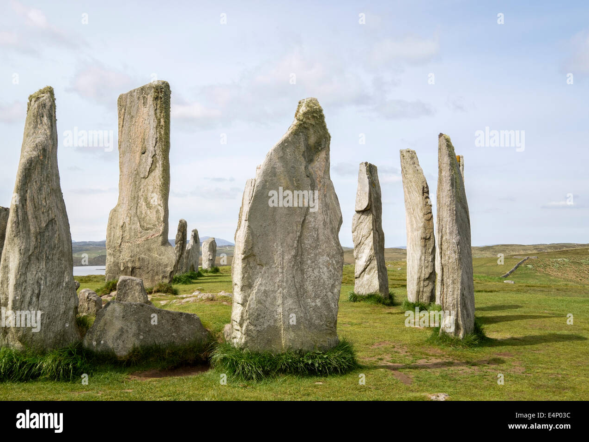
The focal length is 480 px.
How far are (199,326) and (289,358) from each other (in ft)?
7.00

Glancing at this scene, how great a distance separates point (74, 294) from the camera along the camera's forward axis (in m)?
8.16

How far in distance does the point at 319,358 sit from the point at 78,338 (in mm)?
4125

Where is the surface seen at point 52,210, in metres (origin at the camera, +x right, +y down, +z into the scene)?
(-4.02, -0.18, 8.01)

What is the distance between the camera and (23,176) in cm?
782

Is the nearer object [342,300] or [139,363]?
[139,363]

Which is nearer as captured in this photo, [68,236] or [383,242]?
[68,236]

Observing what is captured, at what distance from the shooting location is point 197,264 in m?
28.7

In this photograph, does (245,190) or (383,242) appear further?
(383,242)

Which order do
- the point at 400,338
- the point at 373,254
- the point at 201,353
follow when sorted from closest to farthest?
the point at 201,353 < the point at 400,338 < the point at 373,254

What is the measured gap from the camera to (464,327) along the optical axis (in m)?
10.5

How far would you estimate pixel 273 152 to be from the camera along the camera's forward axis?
823 cm

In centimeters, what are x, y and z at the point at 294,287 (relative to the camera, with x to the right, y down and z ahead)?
(1, 112, 813)

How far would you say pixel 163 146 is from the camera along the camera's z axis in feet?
57.5

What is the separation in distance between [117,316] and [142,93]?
11.9m

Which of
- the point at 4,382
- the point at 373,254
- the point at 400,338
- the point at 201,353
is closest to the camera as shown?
the point at 4,382

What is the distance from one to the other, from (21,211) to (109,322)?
231 cm

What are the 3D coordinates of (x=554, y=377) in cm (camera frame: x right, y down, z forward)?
(441, 266, 821)

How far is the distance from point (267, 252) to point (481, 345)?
18.2ft

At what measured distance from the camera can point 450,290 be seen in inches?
412

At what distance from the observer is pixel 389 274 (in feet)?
98.4

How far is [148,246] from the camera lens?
56.0 ft
